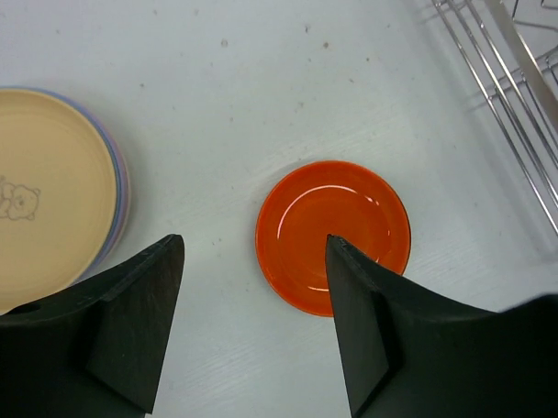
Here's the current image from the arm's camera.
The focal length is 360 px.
Query: To put the dish rack at x=519, y=5 where the orange plate at x=339, y=198 is, should it go right or left in the photo?
Result: Left.
Query: To get the dish rack at x=519, y=5 to the orange plate at x=339, y=198, which way does it have to go in the frame: down or up?
Result: Down.
